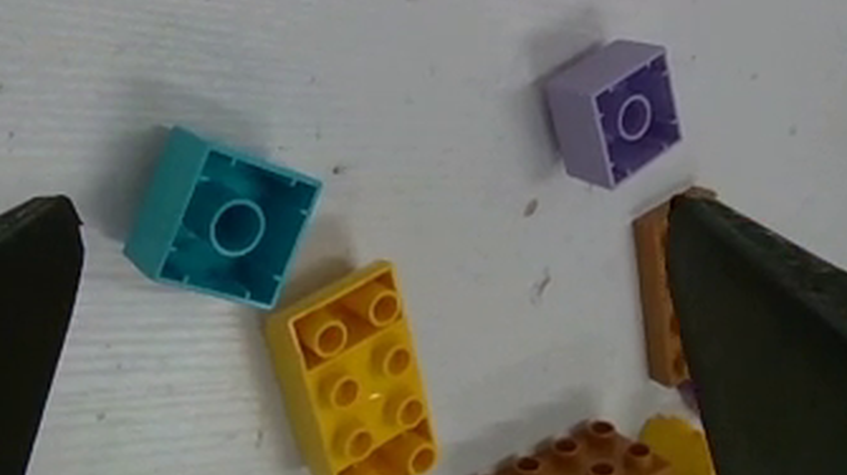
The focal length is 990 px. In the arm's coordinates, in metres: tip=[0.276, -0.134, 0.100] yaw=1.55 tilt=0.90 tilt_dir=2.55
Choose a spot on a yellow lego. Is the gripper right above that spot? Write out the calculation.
Yellow lego: at (342, 354)
Going straight down, the gripper lands at: (173, 135)
Gap right in the image ≈ 0.040 m
Gap up in the image ≈ -0.059 m
Image right, in the arm's axes = (cos(yaw), sin(yaw)) = (cos(1.55), sin(1.55)) = (0.021, 1.000)
Image up, in the arm's axes = (-sin(yaw), cos(yaw)) = (-1.000, 0.021)
Move = gap right × image right + gap up × image up = 0.040 × (0.021, 1.000) + (-0.059) × (-1.000, 0.021) = (0.060, 0.039) m
New position = tip + move = (0.276, -0.134) + (0.060, 0.039) = (0.336, -0.095) m
Length of the move = √(0.060² + 0.039²) = 0.072 m
Lined up (within 0.02 m)? 0.072 ≥ 0.02, so no
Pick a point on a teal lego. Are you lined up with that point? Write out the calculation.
Teal lego: at (221, 223)
Going straight down, the gripper lands at: (173, 135)
Gap right in the image ≈ 0.010 m
Gap up in the image ≈ -0.022 m
Image right, in the arm's axes = (cos(yaw), sin(yaw)) = (cos(1.55), sin(1.55)) = (0.021, 1.000)
Image up, in the arm's axes = (-sin(yaw), cos(yaw)) = (-1.000, 0.021)
Move = gap right × image right + gap up × image up = 0.010 × (0.021, 1.000) + (-0.022) × (-1.000, 0.021) = (0.022, 0.010) m
New position = tip + move = (0.276, -0.134) + (0.022, 0.010) = (0.298, -0.124) m
Length of the move = √(0.022² + 0.010²) = 0.024 m
Lined up (within 0.02 m)? 0.024 ≥ 0.02, so no
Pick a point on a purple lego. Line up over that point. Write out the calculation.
Purple lego: at (613, 109)
Going straight down, the gripper lands at: (173, 135)
Gap right in the image ≈ 0.127 m
Gap up in the image ≈ -0.007 m, after correcting for the viewing angle (in raw pixels, the point is above the landing spot)
Image right, in the arm's axes = (cos(yaw), sin(yaw)) = (cos(1.55), sin(1.55)) = (0.021, 1.000)
Image up, in the arm's axes = (-sin(yaw), cos(yaw)) = (-1.000, 0.021)
Move = gap right × image right + gap up × image up = 0.127 × (0.021, 1.000) + (-0.007) × (-1.000, 0.021) = (0.010, 0.127) m
New position = tip + move = (0.276, -0.134) + (0.010, 0.127) = (0.286, -0.007) m
Length of the move = √(0.010² + 0.127²) = 0.127 m
Lined up to begin with (within 0.02 m)? 0.127 ≥ 0.02, so no
